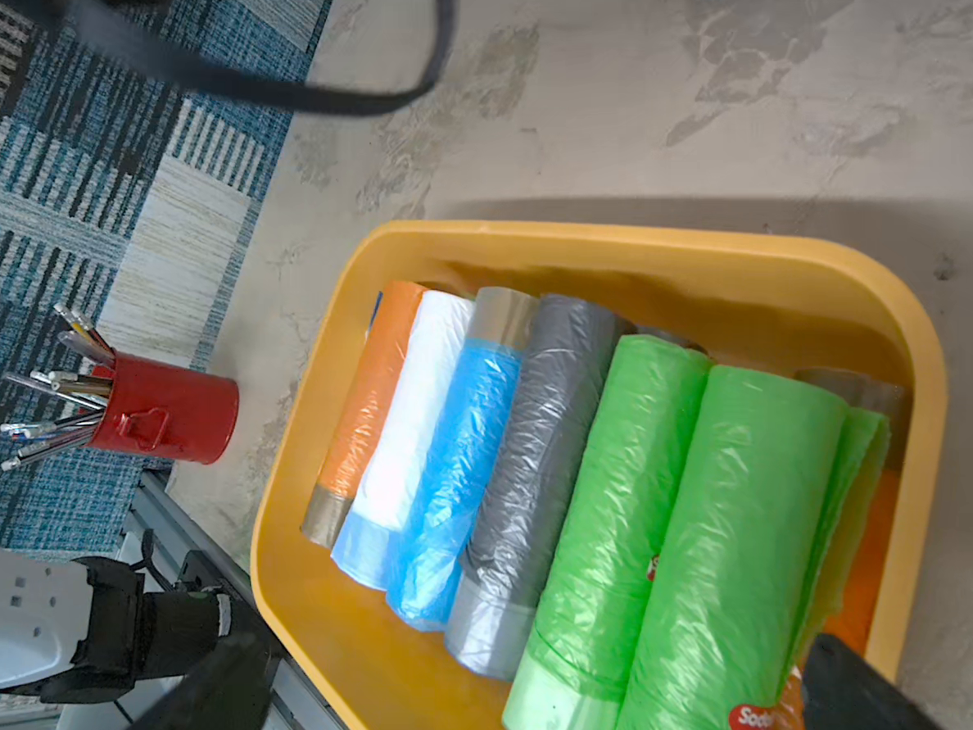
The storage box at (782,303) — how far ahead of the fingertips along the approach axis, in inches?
6.2 in.

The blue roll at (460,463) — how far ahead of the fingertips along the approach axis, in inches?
5.9 in.

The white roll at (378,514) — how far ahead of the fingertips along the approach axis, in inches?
6.3 in.

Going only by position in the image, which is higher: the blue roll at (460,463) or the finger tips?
The blue roll at (460,463).

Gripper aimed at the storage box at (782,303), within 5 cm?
No.

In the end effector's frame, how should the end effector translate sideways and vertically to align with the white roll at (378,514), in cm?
Left: 8.0 cm, down: 10.7 cm.

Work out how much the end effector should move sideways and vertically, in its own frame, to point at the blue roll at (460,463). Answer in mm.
Left: 34 mm, down: 68 mm.

